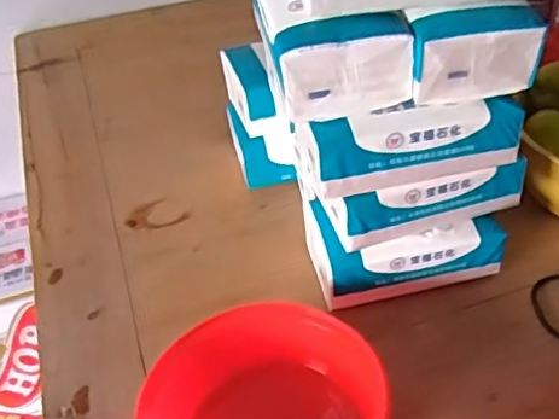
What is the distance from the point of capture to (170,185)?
733 mm

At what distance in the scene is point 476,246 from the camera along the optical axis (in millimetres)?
553

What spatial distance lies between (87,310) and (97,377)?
71mm

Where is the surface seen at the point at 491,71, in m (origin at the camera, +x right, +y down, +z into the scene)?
(0.150, -0.096, 0.473)

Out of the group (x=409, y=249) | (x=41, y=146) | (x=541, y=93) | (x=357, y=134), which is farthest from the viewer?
(x=41, y=146)

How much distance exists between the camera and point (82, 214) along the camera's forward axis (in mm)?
711

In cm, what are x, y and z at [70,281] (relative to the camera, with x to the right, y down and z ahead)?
(-18.6, 6.8, 64.1)

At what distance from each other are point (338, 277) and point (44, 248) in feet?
1.001

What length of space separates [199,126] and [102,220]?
6.62 inches

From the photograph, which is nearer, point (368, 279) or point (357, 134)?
point (357, 134)

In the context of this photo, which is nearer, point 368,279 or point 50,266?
point 368,279

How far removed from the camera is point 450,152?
19.53 inches

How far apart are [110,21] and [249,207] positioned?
1.441 feet

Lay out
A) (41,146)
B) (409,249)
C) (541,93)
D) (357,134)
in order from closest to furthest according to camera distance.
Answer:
(357,134)
(409,249)
(541,93)
(41,146)

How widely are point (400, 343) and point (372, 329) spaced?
1.08 inches

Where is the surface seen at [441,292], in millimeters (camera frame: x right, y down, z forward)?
(143, 73, 582)

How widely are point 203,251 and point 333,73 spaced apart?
254 millimetres

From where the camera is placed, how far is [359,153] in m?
0.480

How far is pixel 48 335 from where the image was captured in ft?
1.958

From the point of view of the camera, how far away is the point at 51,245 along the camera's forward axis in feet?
2.248

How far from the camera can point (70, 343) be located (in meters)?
0.585

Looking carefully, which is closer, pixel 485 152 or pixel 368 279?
pixel 485 152

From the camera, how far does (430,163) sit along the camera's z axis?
0.501 meters
